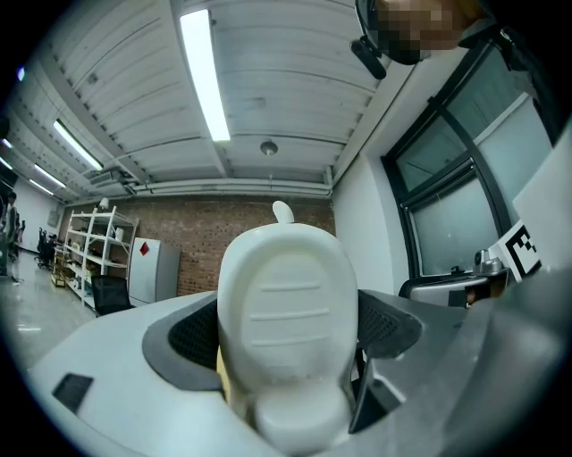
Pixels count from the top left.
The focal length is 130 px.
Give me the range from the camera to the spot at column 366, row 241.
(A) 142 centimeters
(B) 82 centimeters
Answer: (A)
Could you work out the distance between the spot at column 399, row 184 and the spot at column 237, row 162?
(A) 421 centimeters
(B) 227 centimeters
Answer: (B)
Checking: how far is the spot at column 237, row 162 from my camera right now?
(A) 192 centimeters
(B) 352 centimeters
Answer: (A)
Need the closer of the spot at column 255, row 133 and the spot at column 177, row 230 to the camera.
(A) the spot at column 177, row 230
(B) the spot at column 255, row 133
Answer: (B)
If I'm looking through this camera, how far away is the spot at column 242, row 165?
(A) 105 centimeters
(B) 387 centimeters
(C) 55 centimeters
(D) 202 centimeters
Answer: (D)
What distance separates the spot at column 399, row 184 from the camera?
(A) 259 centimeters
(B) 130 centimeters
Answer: (B)
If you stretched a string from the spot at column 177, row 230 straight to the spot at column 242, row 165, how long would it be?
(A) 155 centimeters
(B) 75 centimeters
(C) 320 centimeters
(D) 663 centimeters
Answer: (A)
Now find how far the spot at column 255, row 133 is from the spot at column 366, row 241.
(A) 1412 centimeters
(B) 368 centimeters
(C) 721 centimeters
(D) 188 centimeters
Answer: (D)
